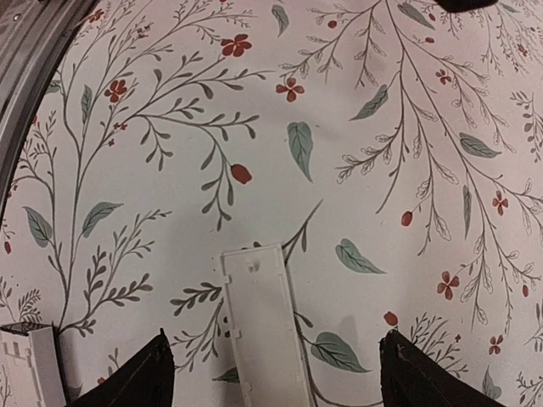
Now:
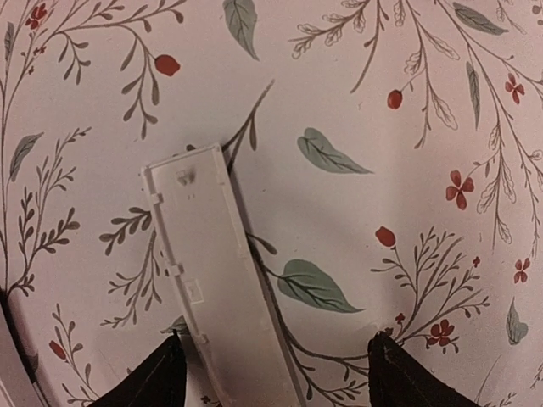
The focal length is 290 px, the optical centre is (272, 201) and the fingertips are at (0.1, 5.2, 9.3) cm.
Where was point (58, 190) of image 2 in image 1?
[134, 256]
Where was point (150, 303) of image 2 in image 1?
[208, 357]
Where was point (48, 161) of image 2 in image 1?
[126, 230]
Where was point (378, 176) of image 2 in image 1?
[389, 276]
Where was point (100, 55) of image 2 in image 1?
[182, 150]
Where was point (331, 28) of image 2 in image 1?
[366, 159]
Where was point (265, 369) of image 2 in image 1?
out of view
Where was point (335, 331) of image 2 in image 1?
[348, 385]
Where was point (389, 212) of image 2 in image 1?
[394, 301]
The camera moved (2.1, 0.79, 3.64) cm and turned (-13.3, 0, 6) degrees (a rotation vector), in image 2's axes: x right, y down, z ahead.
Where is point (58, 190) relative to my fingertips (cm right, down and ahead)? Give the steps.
Same point in image 1: (134, 256)
Lens distortion: too large to triangulate
Depth by eye ≈ 9.4 cm
Right of the camera ≈ -8.6 cm
Down from the camera ≈ -0.4 cm
From the fingertips = (right, down, depth) − fingertips = (-8.6, -0.4, 9.4) − (0.1, 5.2, 9.3) = (-8.7, -5.6, 0.1) cm
Is that point where the fingertips would close? no
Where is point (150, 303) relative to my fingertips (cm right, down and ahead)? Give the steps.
Same point in image 1: (208, 357)
Lens distortion: noticeable, but triangulation still works here
Without the rotation = (208, 357) rotated by (13.3, 0, -6) degrees = (226, 284)
Parallax in x = 226 − 150 = 76 px
Pixels from centre = 226 − 272 = -46 px
Depth = (focal length × move right − pixels from centre × move ahead) ÷ parallax = (290 × 2.1 − (-46) × 3.64) ÷ 76 = (609 − (-167.44)) ÷ 76 = 776.44 ÷ 76 = 10.2 cm
Right of the camera ≈ -4.8 cm
Down from the camera ≈ 4.0 cm
From the fingertips = (right, down, depth) − fingertips = (-4.8, 4.0, 10.2) − (0.1, 5.2, 9.3) = (-4.9, -1.2, 0.9) cm
Is that point where the fingertips would close? maybe
